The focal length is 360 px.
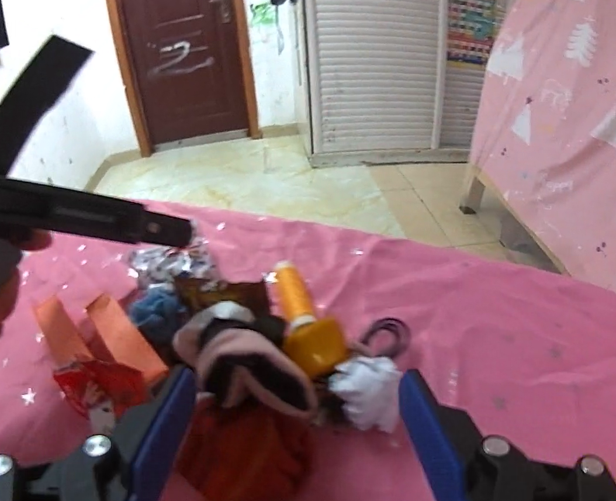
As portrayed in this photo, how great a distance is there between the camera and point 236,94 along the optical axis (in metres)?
2.32

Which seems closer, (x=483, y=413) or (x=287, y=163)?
(x=483, y=413)

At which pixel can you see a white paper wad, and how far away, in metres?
(367, 387), 0.159 metres

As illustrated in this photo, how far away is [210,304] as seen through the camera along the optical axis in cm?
20.0

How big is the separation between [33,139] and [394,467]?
2096 mm

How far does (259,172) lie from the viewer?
204.6 centimetres

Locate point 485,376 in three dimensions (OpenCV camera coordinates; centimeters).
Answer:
(10.8, 7.3, 18.9)

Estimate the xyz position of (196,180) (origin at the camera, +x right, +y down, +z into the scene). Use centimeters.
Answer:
(-65.6, -42.7, 204.8)

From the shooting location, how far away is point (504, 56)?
1145 millimetres

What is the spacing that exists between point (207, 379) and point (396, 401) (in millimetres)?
94

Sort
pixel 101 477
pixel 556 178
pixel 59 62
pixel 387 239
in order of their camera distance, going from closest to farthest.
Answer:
pixel 101 477 < pixel 59 62 < pixel 387 239 < pixel 556 178

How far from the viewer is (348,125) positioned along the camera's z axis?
75.66 inches

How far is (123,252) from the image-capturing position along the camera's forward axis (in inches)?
11.88

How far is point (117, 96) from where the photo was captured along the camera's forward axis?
2.12 meters

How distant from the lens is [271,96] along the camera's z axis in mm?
2335

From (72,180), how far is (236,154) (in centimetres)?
107.9

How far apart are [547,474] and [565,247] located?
1214mm

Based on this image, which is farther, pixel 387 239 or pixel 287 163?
pixel 287 163
